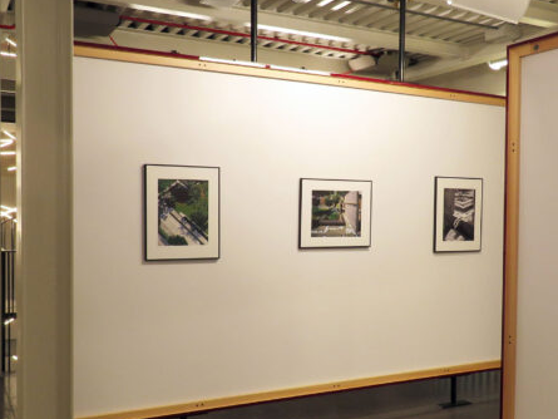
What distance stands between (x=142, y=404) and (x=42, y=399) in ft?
5.58

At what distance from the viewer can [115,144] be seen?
4.68 metres

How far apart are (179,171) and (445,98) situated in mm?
2686

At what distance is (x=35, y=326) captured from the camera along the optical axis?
10.2ft

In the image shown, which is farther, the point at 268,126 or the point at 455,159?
the point at 455,159

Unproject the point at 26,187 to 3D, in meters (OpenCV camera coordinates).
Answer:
(-1.15, -0.10, 3.08)

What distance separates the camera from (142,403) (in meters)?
4.74

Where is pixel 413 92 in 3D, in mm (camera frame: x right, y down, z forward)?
(1192, -1032, 5993)

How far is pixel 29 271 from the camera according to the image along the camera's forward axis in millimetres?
3095

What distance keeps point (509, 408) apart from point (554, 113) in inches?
71.5

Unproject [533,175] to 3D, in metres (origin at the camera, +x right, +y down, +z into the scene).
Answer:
(1.53, -0.20, 4.02)

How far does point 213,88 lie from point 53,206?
2158 millimetres

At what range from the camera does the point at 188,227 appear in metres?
4.94

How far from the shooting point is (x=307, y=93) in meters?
5.47

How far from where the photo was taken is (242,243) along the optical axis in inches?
204

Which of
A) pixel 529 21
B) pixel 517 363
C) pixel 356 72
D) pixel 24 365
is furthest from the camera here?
pixel 356 72

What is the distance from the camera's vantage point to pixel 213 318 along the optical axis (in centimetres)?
505

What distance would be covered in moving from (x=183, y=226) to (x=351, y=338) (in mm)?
1813

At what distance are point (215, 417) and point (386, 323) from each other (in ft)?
5.89

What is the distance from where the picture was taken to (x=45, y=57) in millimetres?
3163

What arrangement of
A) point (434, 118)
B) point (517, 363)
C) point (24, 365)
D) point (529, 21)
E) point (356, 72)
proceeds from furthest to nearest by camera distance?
point (356, 72)
point (529, 21)
point (434, 118)
point (517, 363)
point (24, 365)

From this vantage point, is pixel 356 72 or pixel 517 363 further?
pixel 356 72

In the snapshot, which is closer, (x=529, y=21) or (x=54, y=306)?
(x=54, y=306)
